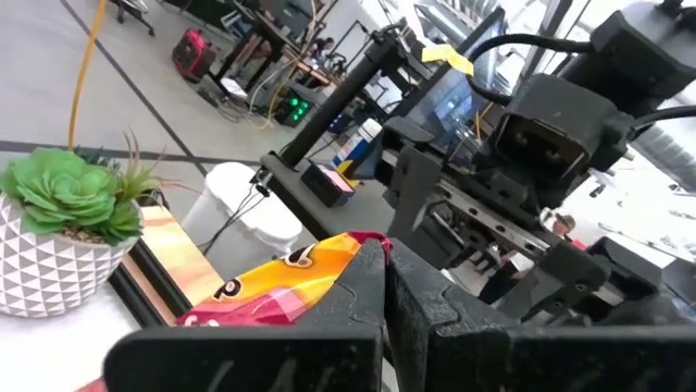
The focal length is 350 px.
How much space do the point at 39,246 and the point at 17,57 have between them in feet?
8.356

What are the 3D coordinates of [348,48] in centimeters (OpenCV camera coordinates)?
(-3.7, -228.6, 532.3)

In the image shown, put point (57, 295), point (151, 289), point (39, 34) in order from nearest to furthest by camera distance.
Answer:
point (57, 295)
point (151, 289)
point (39, 34)

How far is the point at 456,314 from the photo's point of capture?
0.062 meters

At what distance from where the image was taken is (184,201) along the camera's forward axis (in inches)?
83.39

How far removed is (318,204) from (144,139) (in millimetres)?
2012

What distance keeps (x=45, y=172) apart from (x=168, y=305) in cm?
24.9

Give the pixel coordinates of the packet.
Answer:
(347, 253)

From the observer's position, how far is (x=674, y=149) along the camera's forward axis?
11.011 ft

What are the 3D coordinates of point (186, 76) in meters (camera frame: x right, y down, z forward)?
(-1.689, -1.257, 3.588)

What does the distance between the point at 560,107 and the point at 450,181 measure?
0.243ft

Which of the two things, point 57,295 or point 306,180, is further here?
point 306,180

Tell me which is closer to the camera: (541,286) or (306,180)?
(541,286)

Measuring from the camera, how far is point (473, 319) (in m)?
0.061

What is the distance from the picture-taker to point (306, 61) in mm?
4492

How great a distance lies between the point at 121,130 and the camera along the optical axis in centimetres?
224.2

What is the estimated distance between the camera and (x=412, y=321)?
0.073m

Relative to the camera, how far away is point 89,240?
370 mm
